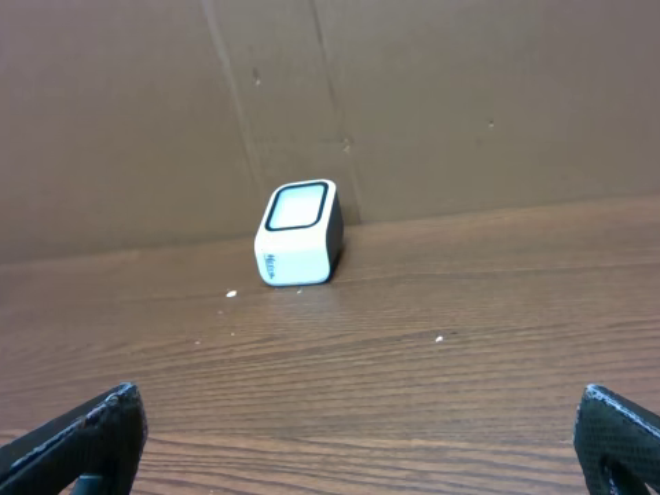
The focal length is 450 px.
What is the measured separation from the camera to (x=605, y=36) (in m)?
0.47

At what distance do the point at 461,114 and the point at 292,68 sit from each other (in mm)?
228

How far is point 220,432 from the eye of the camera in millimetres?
355

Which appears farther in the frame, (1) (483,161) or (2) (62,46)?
(2) (62,46)

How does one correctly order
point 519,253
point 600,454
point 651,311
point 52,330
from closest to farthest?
point 600,454, point 651,311, point 519,253, point 52,330

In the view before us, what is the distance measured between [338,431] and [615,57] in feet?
1.63

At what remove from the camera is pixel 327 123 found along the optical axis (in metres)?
0.61

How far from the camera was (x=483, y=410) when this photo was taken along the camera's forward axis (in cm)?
31.0

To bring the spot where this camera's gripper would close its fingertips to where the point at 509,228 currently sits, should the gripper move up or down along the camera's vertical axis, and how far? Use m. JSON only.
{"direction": "up", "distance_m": 0.057}

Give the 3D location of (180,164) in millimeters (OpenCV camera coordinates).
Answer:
(-230, -129, 706)

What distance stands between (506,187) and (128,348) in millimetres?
501

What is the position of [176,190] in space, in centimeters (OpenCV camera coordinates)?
(-24.5, -9.2, 73.1)

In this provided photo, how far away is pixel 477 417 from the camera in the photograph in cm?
30.5

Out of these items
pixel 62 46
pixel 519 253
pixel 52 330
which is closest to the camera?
pixel 519 253

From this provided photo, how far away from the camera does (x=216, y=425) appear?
1.187 feet

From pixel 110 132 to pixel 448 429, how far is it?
2.180ft

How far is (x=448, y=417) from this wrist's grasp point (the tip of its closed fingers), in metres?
0.25

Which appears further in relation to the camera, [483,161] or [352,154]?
[352,154]

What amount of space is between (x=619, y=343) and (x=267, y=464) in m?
0.28

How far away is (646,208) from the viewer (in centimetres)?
50.2

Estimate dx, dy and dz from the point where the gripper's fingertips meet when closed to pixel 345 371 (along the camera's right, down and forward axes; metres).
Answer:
(0.008, 0.072, 0.286)

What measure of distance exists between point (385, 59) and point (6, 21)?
1.841 feet

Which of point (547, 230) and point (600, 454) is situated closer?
point (600, 454)

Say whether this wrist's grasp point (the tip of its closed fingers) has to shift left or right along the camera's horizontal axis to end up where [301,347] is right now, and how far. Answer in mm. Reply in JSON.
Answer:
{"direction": "left", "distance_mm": 32}

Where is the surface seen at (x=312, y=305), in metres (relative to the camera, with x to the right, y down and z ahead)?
(-0.018, 0.064, 0.489)

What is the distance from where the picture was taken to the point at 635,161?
52.3 centimetres

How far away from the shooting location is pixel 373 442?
310 mm
